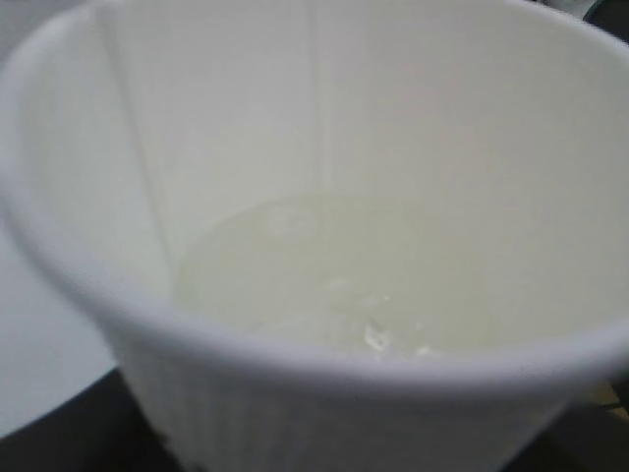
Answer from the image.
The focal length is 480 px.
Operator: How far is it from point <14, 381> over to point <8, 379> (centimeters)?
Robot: Best guess: 0.4 cm.
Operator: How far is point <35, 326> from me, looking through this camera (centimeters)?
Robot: 29.3 cm.
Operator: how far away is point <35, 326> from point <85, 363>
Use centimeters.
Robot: It's about 4.6 cm.
